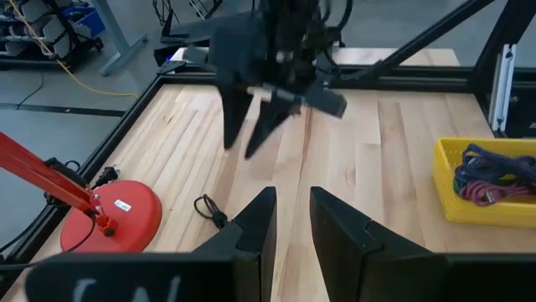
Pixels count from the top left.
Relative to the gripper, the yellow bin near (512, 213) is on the right.
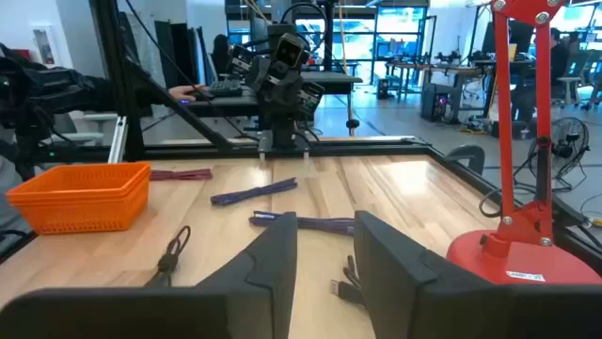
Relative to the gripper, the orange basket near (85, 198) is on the left.
